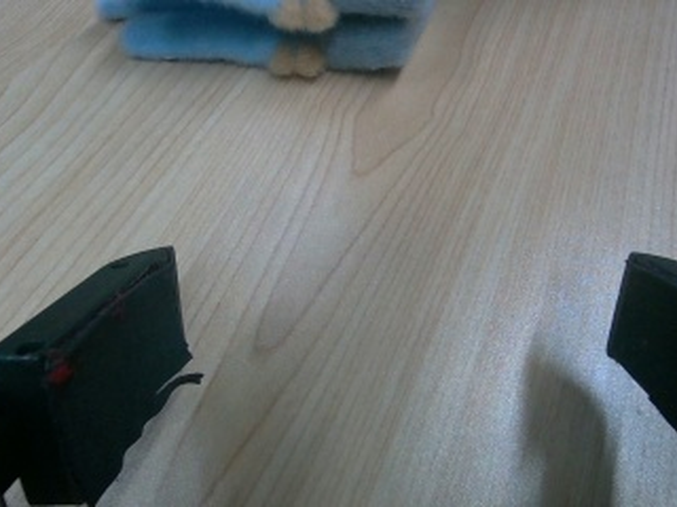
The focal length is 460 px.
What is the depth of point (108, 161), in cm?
13.8
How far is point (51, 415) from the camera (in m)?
0.050
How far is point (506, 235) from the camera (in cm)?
12.1
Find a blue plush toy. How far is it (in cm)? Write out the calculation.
Pixel: (299, 36)
Opposite edges: (123, 39), (415, 39)
Size in pixels = 415 − 123 = 292 px
Actual size ≈ 10.2 cm
Depth = focal length × actual size ÷ size in pixels = 460 × 10.2 ÷ 292 = 16.1 cm
